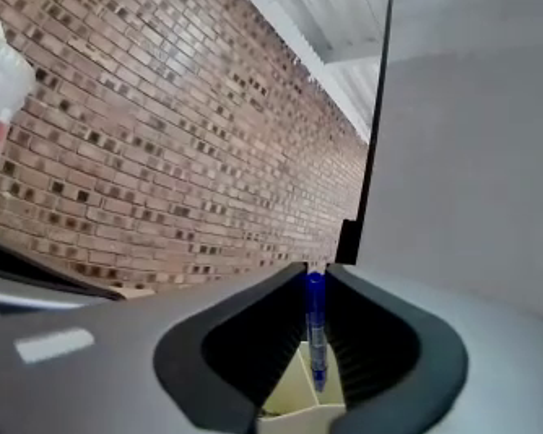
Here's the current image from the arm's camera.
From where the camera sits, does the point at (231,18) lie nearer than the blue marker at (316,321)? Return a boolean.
False
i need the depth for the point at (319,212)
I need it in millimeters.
2381mm.
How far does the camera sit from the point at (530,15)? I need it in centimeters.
6.7cm.
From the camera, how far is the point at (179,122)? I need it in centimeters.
120.0cm.
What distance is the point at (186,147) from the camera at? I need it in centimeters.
126.2cm.
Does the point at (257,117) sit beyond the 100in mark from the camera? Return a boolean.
False
